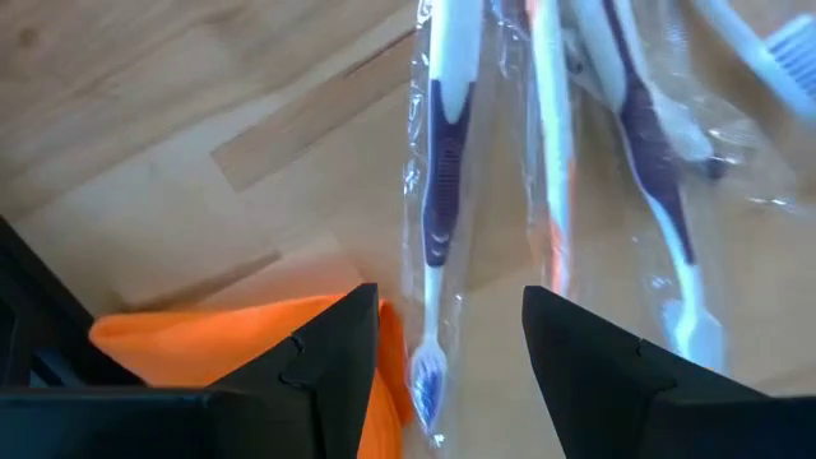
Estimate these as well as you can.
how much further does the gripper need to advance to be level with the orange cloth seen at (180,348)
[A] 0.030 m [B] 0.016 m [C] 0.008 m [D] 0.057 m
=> A
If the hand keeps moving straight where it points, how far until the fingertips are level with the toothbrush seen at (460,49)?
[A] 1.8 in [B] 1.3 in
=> B
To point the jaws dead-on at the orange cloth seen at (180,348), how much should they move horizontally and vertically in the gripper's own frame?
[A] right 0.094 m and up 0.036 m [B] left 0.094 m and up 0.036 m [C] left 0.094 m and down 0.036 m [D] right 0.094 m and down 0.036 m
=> C
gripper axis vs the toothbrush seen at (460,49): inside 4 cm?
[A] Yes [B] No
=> B
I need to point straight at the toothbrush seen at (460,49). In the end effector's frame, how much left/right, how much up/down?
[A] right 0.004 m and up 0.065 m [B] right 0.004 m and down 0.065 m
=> A
